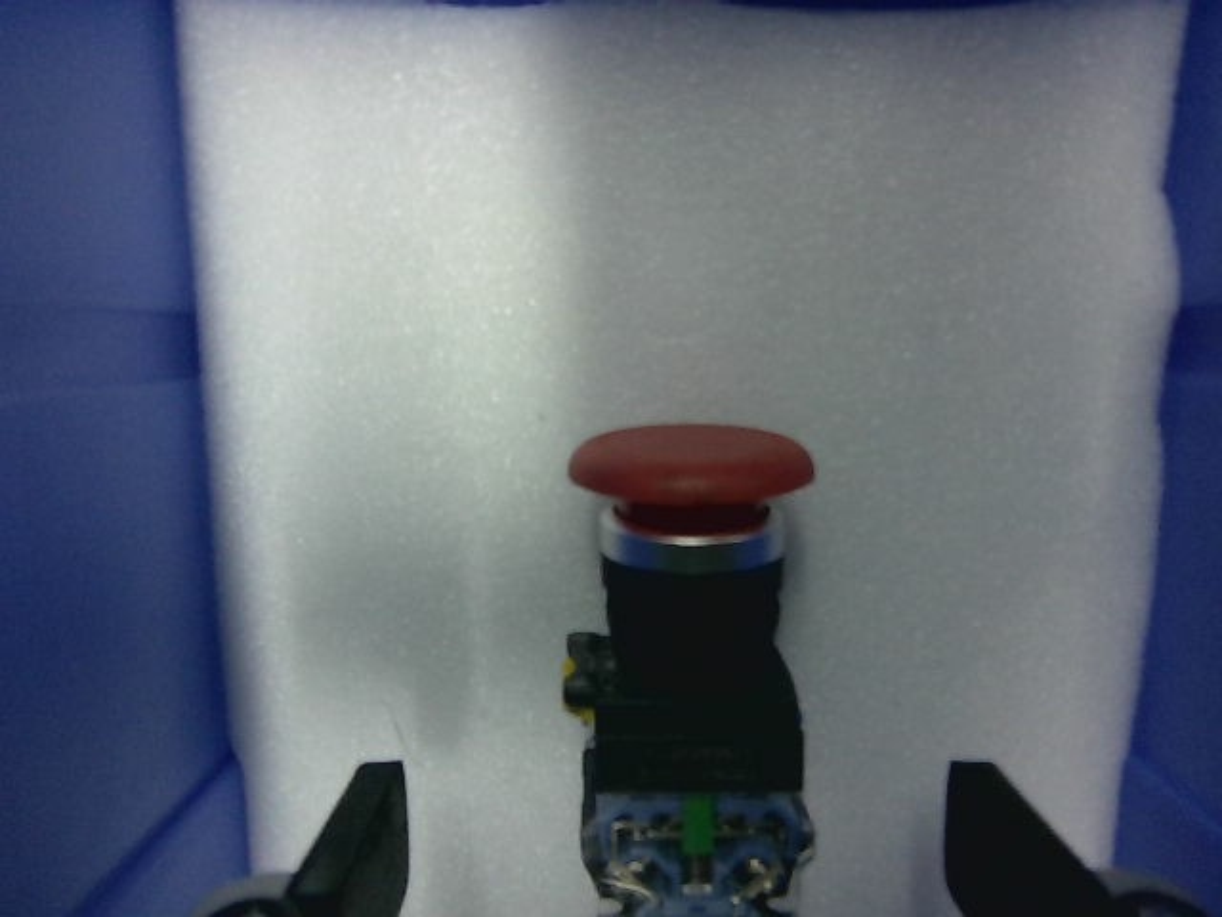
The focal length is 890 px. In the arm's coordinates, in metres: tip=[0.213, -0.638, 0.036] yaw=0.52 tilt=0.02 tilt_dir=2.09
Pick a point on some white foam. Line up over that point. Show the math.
White foam: at (499, 234)
Going straight down, the gripper lands at: (684, 779)
Offset right in the image ≈ -0.031 m
Offset up in the image ≈ 0.099 m
Image right, in the arm's axes = (cos(yaw), sin(yaw)) = (cos(0.52), sin(0.52)) = (0.868, 0.497)
Image up, in the arm's axes = (-sin(yaw), cos(yaw)) = (-0.497, 0.868)
Move = offset right × image right + offset up × image up = -0.031 × (0.868, 0.497) + 0.099 × (-0.497, 0.868) = (-0.076, 0.071) m
Target = tip + move = (0.213, -0.638) + (-0.076, 0.071) = (0.137, -0.567) m
Distance to move = √((-0.076)² + 0.071²) = 0.104 m
Lined up to begin with (within 0.02 m)? 0.104 ≥ 0.02, so no
